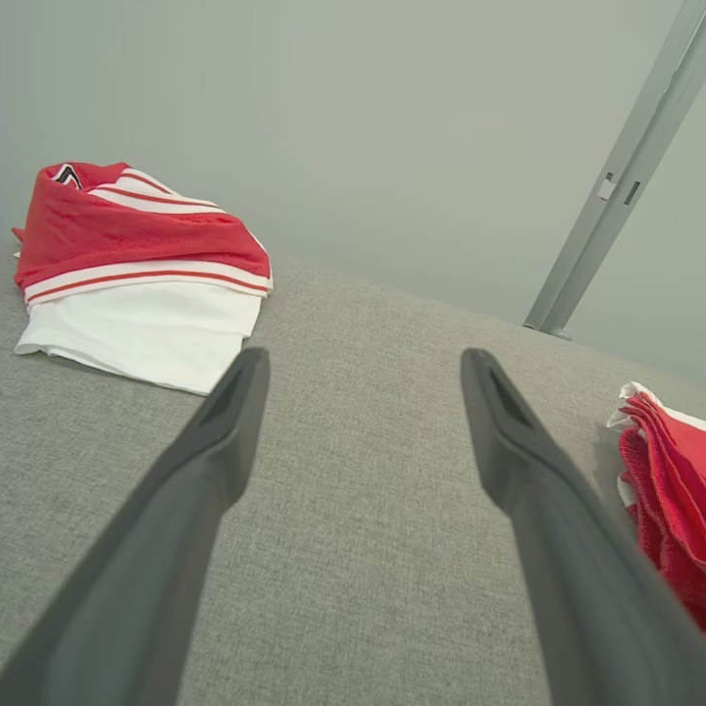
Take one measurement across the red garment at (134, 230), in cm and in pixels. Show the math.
Physical size ≈ 14.8 cm
Endpoints: (16, 235), (245, 226)
Apparent size = sqrt((245 - 16)^2 + (235 - 226)^2) = 229 px
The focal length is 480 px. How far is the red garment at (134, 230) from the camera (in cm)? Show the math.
Depth = focal length * physical size / apparent size = 480 * 14.8 / 229 = 31.0 cm
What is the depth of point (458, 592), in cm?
20.8
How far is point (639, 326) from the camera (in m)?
0.72
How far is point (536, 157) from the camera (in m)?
0.62
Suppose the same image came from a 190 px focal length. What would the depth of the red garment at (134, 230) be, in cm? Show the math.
Depth = focal length * physical size / apparent size = 190 * 14.8 / 229 = 12.3 cm
